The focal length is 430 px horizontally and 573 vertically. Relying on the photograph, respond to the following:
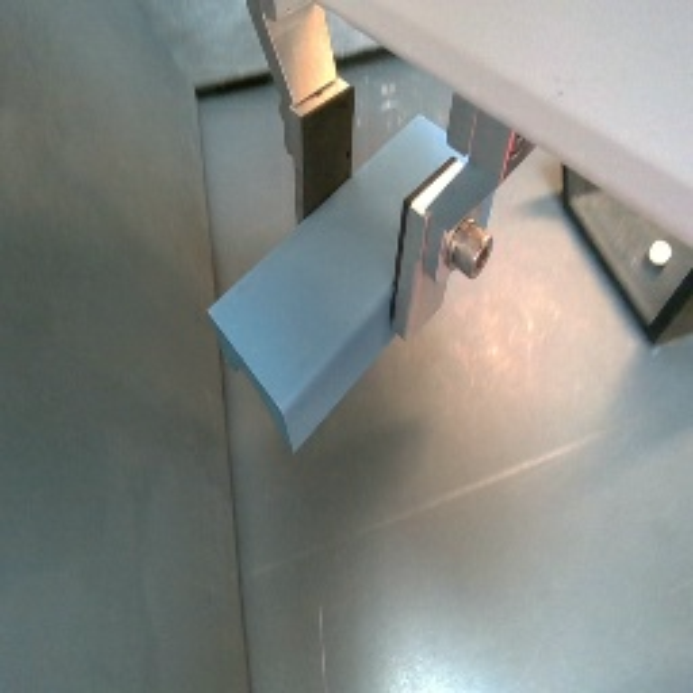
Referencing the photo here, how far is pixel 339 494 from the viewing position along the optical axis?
180mm

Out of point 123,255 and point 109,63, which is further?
point 109,63

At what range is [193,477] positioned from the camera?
161mm

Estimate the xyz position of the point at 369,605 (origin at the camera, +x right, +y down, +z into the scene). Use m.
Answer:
(0.012, 0.073, 0.161)

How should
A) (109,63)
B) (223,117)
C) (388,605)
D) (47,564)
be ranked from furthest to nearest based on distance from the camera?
1. (223,117)
2. (109,63)
3. (388,605)
4. (47,564)

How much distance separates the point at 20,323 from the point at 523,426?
19.8 cm

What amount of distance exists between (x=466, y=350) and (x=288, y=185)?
0.438 feet

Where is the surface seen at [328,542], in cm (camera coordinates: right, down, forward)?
(-0.4, 5.9, 17.2)

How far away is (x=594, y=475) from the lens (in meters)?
0.182

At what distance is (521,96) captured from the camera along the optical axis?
61mm

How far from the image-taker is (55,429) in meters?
0.130

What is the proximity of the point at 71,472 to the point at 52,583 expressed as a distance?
2.5cm

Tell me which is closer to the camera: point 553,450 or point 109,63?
point 553,450

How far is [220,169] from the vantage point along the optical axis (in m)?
0.272

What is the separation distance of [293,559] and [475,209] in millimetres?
119

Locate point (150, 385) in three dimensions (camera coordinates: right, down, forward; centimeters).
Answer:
(-7.3, 1.1, 16.4)

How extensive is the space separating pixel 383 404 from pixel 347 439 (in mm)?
21

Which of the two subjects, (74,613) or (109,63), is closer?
(74,613)

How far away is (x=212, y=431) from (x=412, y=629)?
0.324ft

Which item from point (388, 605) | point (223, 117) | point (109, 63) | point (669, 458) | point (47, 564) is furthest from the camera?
point (223, 117)

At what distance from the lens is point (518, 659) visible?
6.02 inches

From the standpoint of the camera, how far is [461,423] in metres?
0.193

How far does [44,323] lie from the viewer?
0.465 ft
